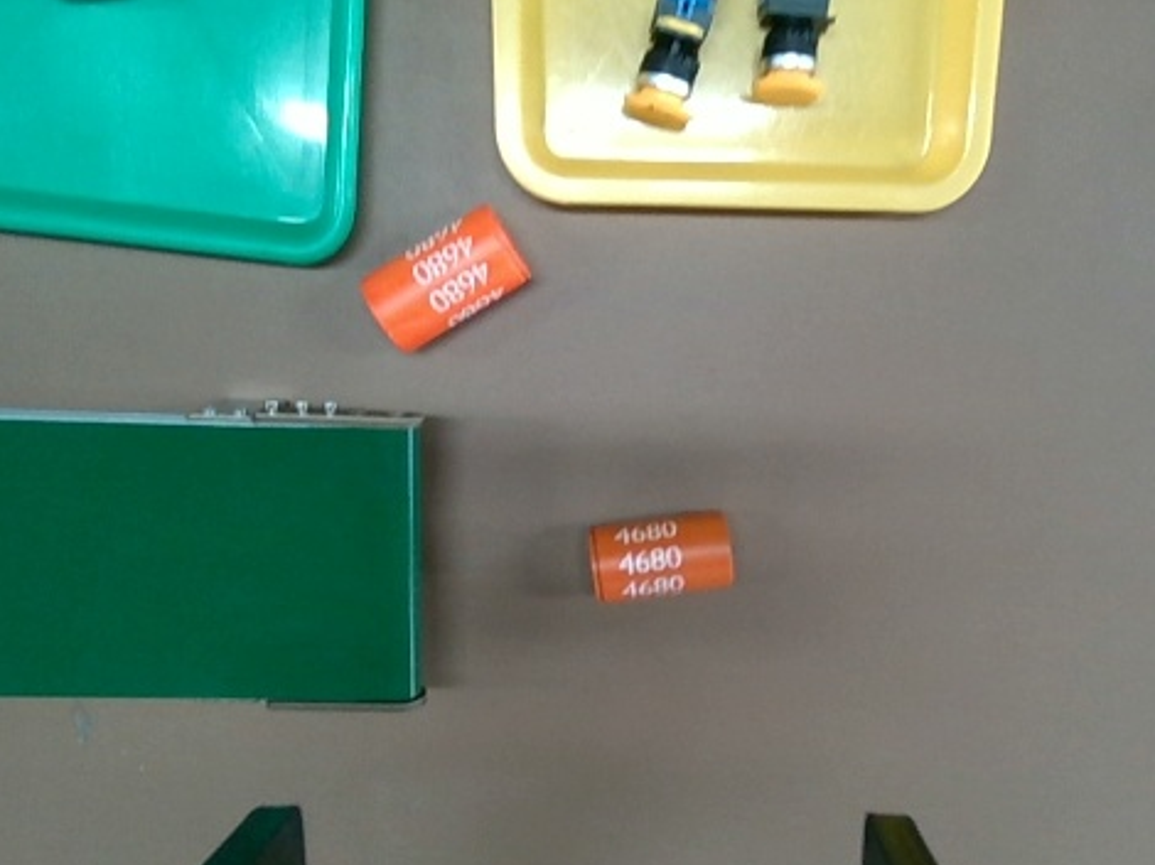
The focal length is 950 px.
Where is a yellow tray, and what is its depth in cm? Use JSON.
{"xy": [893, 143], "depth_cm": 53.2}
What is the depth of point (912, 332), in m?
0.558
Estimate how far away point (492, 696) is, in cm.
59.0
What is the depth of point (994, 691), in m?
0.615
